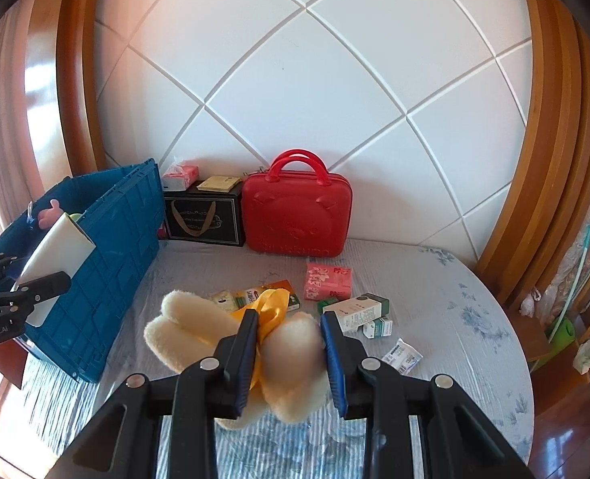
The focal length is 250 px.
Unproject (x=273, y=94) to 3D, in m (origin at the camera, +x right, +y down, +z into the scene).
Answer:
(-0.058, -0.416, 0.622)

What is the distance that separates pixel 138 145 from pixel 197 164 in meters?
0.263

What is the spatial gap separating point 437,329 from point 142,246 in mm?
791

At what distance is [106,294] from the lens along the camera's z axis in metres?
0.391

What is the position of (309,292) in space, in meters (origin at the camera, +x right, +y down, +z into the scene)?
(0.036, 0.130, 0.597)

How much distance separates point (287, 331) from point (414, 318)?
58.2cm

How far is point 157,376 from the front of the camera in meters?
0.404

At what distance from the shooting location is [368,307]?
0.509 metres

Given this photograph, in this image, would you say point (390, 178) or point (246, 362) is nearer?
point (246, 362)

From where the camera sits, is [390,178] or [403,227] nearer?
[390,178]

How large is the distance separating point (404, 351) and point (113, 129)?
1.169m

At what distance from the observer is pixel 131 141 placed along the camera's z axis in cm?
71.8

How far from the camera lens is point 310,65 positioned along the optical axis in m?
0.563

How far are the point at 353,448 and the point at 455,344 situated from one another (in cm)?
36.9

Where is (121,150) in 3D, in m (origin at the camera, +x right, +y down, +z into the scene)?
(-0.662, -0.355, 0.737)

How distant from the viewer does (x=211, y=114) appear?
666 millimetres

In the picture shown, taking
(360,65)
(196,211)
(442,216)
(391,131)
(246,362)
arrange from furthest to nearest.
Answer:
(442,216)
(196,211)
(391,131)
(360,65)
(246,362)

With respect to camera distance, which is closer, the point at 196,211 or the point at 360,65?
the point at 360,65

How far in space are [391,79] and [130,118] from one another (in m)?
0.864

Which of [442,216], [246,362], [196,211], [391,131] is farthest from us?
[442,216]

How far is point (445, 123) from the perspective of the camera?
1.954 feet

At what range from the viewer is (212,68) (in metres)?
0.577

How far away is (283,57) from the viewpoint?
55.3cm
